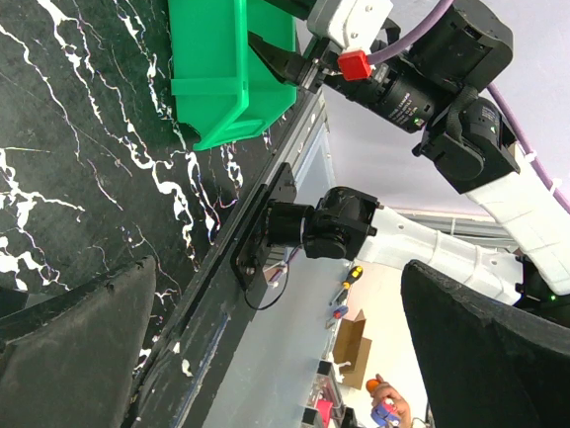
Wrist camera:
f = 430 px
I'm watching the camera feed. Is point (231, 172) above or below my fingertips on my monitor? above
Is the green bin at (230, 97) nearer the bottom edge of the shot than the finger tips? no
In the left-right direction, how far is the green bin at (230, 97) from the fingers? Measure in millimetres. 43 left
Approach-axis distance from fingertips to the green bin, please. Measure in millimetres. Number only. 231
